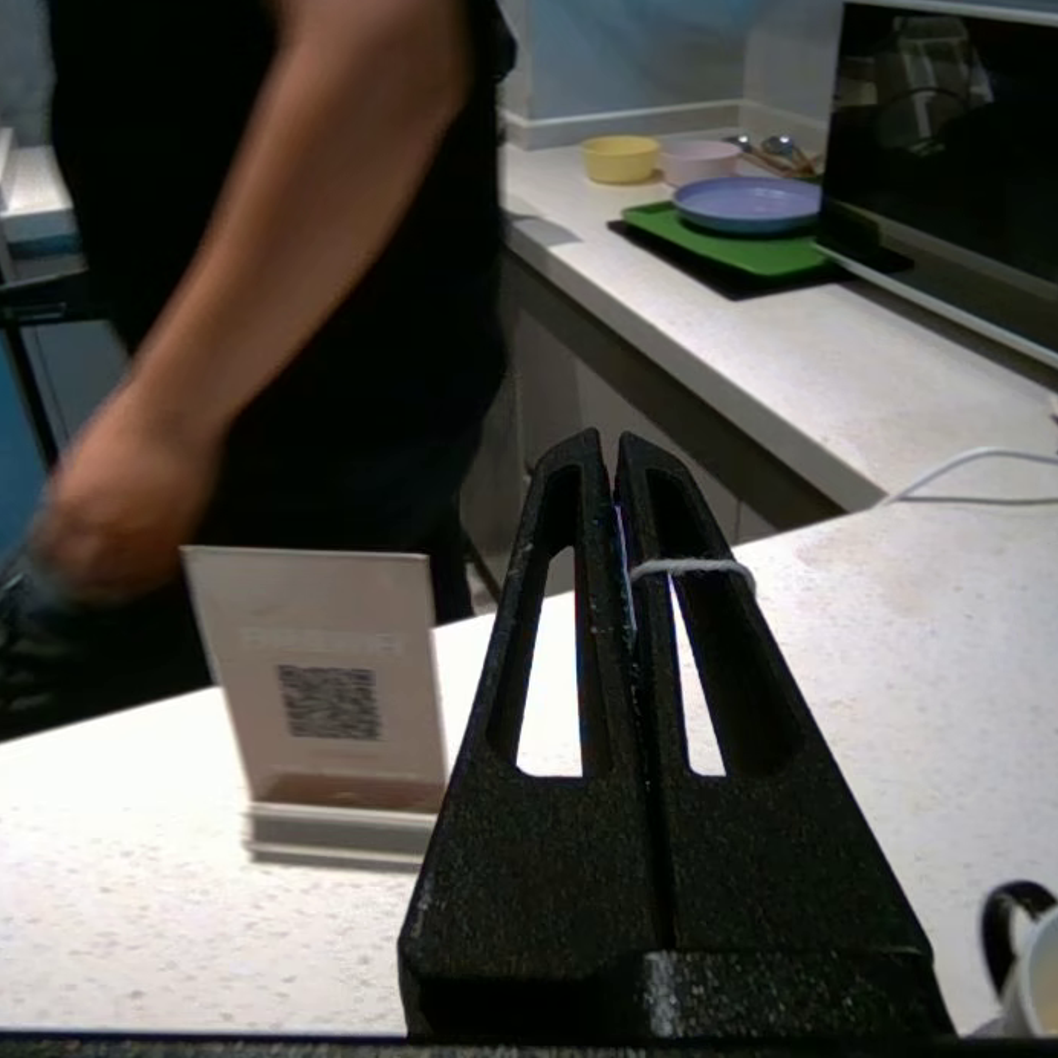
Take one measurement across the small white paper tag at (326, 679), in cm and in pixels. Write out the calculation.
Physical size ≈ 9.8 cm
Opposite edges: (219, 679), (434, 679)
Apparent size = 434 - 219 = 215 px
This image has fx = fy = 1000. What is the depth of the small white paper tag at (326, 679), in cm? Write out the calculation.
Depth = focal length · physical size / apparent size = 1000 · 9.8 / 215 = 45.6 cm
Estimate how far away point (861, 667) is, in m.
0.56
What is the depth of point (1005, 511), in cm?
69.1
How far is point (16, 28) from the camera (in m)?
1.57
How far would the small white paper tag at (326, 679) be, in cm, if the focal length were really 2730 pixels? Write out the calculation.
Depth = focal length · physical size / apparent size = 2730 · 9.8 / 215 = 124.4 cm
